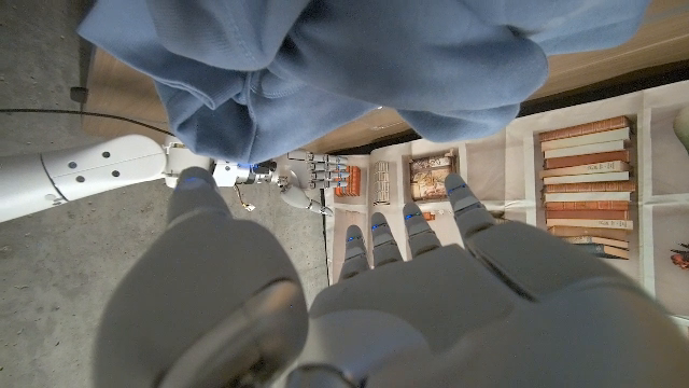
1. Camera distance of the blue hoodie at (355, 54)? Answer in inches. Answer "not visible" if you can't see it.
about 5.0in
